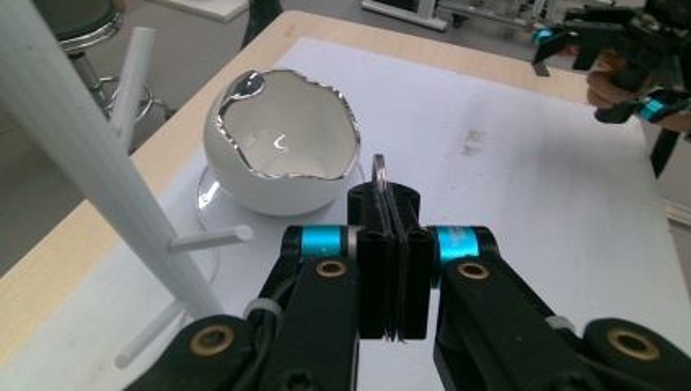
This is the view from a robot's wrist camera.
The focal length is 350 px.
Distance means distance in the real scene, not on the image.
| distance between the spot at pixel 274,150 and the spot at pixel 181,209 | 10.8 cm |
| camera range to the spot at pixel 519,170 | 40.3 cm |
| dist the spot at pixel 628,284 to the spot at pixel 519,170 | 15.0 cm |
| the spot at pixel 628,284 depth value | 31.9 cm |
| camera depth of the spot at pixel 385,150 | 40.9 cm |
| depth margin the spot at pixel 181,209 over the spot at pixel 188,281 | 15.2 cm |
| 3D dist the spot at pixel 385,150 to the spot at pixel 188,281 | 27.2 cm |
